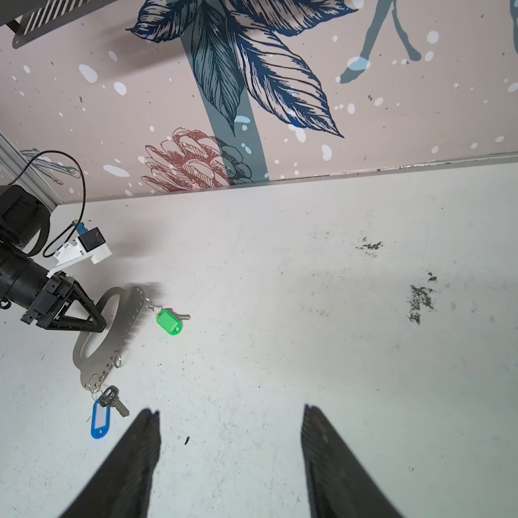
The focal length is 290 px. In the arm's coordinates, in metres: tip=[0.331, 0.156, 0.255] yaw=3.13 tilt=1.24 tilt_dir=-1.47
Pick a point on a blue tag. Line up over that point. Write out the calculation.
Blue tag: at (97, 432)
Going straight down, the gripper lands at: (316, 500)
Error right in the image: about -0.257 m
Error up in the image: about 0.073 m
Image right, in the arm's axes = (cos(yaw), sin(yaw)) = (cos(3.13), sin(3.13)) = (-1.000, 0.012)
Image up, in the arm's axes = (-sin(yaw), cos(yaw)) = (-0.012, -1.000)
Move = error right * image right + error up * image up = -0.257 * (-1.000, 0.012) + 0.073 * (-0.012, -1.000) = (0.256, -0.076) m
Target = tip + move = (0.331, 0.156) + (0.256, -0.076) = (0.587, 0.080) m
Distance to move = sqrt(0.256^2 + (-0.076)^2) = 0.267 m
Lined up to begin with (within 0.02 m)? 0.267 >= 0.02, so no
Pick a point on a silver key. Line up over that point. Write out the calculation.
Silver key: at (108, 400)
Going straight down, the gripper lands at: (316, 500)
Error right in the image: about -0.249 m
Error up in the image: about 0.108 m
Image right, in the arm's axes = (cos(yaw), sin(yaw)) = (cos(3.13), sin(3.13)) = (-1.000, 0.012)
Image up, in the arm's axes = (-sin(yaw), cos(yaw)) = (-0.012, -1.000)
Move = error right * image right + error up * image up = -0.249 * (-1.000, 0.012) + 0.108 * (-0.012, -1.000) = (0.248, -0.111) m
Target = tip + move = (0.331, 0.156) + (0.248, -0.111) = (0.579, 0.045) m
Distance to move = sqrt(0.248^2 + (-0.111)^2) = 0.272 m
Lined up to begin with (within 0.02 m)? 0.272 >= 0.02, so no
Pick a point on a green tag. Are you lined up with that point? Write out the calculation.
Green tag: at (169, 322)
Going straight down, the gripper lands at: (316, 500)
Error right in the image: about -0.166 m
Error up in the image: about 0.195 m
Image right, in the arm's axes = (cos(yaw), sin(yaw)) = (cos(3.13), sin(3.13)) = (-1.000, 0.012)
Image up, in the arm's axes = (-sin(yaw), cos(yaw)) = (-0.012, -1.000)
Move = error right * image right + error up * image up = -0.166 * (-1.000, 0.012) + 0.195 * (-0.012, -1.000) = (0.164, -0.197) m
Target = tip + move = (0.331, 0.156) + (0.164, -0.197) = (0.495, -0.041) m
Distance to move = sqrt(0.164^2 + (-0.197)^2) = 0.256 m
Lined up (within 0.02 m)? 0.256 >= 0.02, so no
